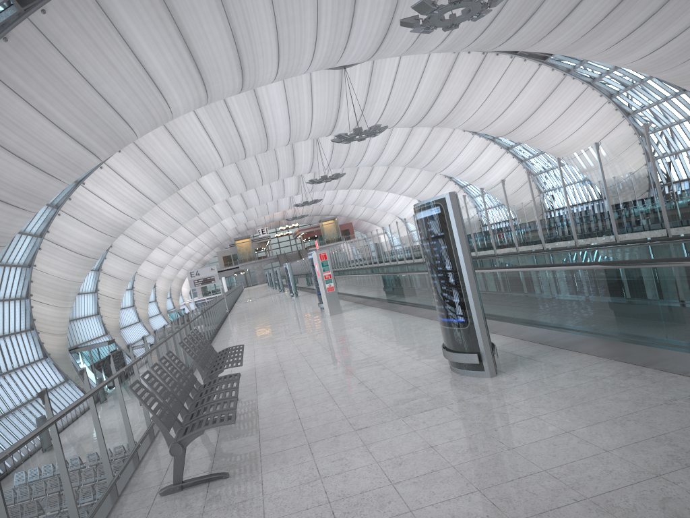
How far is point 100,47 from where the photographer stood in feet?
76.4

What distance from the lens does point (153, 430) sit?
6.95m

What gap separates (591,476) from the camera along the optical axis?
330 centimetres

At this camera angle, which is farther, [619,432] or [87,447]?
[87,447]

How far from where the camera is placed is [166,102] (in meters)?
28.4

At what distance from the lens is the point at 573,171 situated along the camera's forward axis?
330 inches

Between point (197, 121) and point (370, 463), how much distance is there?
1557 inches

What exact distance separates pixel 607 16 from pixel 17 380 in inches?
1576

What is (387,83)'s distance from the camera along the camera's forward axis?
43.9 metres

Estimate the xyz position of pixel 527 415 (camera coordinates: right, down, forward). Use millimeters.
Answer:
(1392, 1191, 4564)

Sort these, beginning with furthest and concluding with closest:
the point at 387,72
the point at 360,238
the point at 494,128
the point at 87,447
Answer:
the point at 494,128 > the point at 387,72 > the point at 360,238 > the point at 87,447

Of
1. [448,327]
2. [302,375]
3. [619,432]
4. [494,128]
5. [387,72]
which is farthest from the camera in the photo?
[494,128]

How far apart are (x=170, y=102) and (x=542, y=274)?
2545 cm

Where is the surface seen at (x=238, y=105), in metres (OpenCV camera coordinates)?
(-7.36, -10.56, 41.16)

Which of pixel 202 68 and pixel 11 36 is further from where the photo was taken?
pixel 202 68

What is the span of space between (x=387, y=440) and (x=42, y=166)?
85.6 feet

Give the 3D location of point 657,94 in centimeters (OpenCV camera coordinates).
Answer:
(2245, -1179, 4295)

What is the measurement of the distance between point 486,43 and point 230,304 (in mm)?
21404

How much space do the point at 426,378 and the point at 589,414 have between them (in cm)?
241

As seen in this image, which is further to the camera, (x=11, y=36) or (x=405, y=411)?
(x=11, y=36)

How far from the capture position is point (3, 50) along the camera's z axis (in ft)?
70.2

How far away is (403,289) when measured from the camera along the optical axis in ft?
43.0

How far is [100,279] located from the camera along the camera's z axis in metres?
60.0
